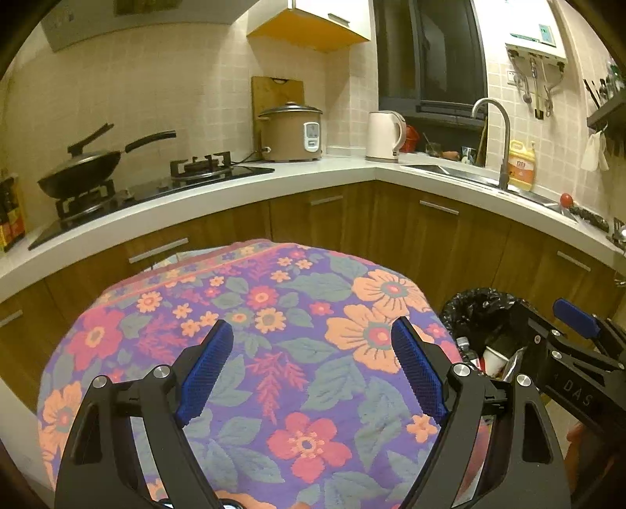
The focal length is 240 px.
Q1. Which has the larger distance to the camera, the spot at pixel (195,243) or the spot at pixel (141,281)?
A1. The spot at pixel (195,243).

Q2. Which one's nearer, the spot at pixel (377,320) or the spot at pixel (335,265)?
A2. The spot at pixel (377,320).

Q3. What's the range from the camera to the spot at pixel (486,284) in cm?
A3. About 64.1 centimetres.

